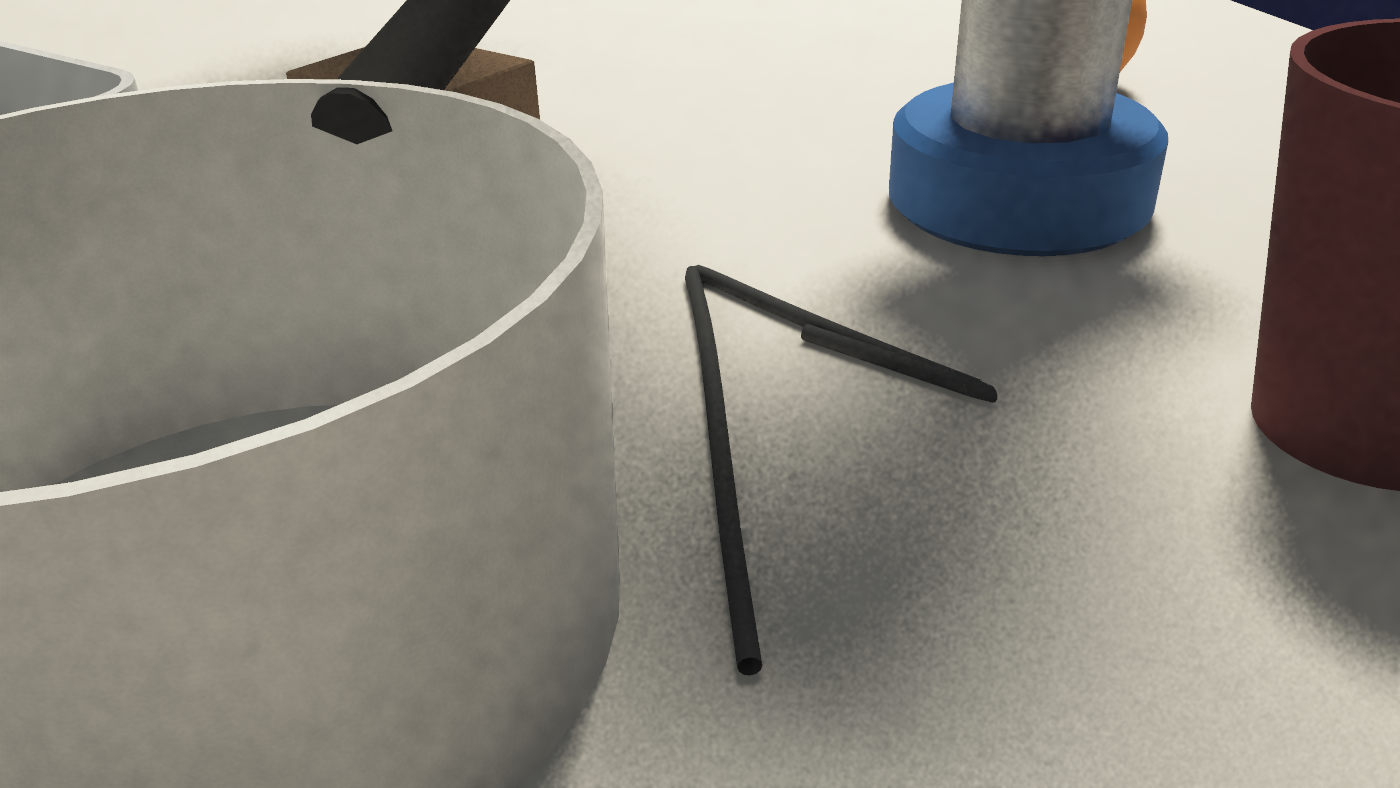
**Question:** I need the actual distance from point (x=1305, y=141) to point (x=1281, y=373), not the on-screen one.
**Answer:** Roughly 2.4 inches

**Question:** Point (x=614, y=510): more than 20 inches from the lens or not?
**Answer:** No

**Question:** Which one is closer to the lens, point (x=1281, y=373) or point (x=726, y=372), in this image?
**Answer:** Point (x=1281, y=373)

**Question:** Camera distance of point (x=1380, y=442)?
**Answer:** Roughly 11.1 inches

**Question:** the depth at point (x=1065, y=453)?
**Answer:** Roughly 12.0 inches

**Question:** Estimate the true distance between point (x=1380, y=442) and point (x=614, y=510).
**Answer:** Roughly 7.4 inches

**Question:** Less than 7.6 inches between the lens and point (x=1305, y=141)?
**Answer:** No

